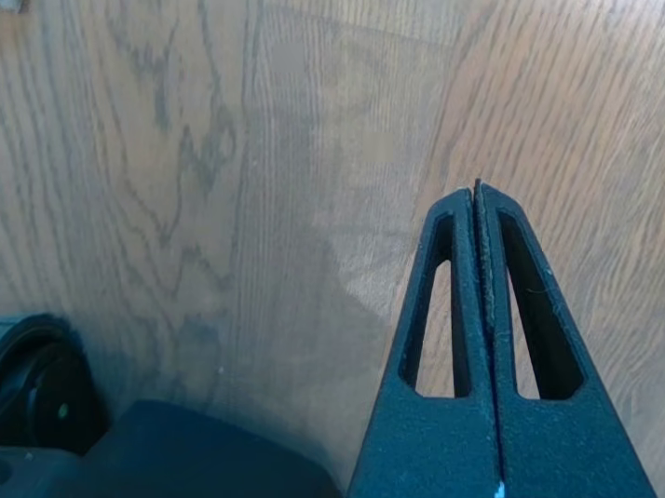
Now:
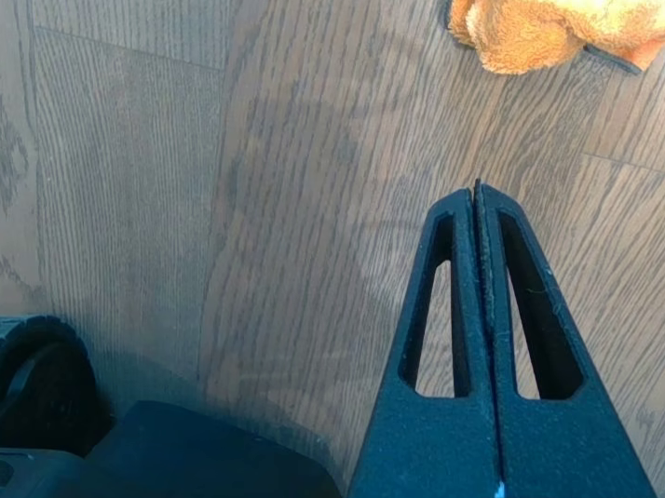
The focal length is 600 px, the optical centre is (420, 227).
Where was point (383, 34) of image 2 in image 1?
[621, 9]
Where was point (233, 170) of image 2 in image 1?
[448, 151]
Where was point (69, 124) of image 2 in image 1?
[285, 105]
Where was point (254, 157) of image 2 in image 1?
[472, 137]
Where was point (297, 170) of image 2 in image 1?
[513, 150]
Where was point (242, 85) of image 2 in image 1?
[470, 62]
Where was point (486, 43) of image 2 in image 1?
out of view
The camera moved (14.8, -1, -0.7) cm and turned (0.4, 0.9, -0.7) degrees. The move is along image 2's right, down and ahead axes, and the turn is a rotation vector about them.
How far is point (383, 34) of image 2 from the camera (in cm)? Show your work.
Match in image 1: (621, 9)
Lens distortion: small
With the camera's turn undone = (621, 9) rotated by (-0.4, -0.9, 0.7) degrees = (613, 17)
Parallax in x = 613 − 383 = 230 px
Pixels from centre = 613 − 420 = 193 px
Depth = (focal length × move right − pixels from centre × move ahead) / parallax = (600 × 14.8 − 193 × (-0.7)) / 230 = (8880 − (-135.1)) / 230 = 9015.1 / 230 = 39.2 cm
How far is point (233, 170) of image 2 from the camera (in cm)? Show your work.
Match in image 1: (448, 151)
Lens distortion: small
With the camera's turn undone = (448, 151) rotated by (-0.4, -0.9, 0.7) degrees = (439, 156)
Parallax in x = 439 − 233 = 206 px
Pixels from centre = 439 − 420 = 19 px
Depth = (focal length × move right − pixels from centre × move ahead) / parallax = (600 × 14.8 − 19 × (-0.7)) / 206 = (8880 − (-13.3)) / 206 = 8893.3 / 206 = 43.2 cm
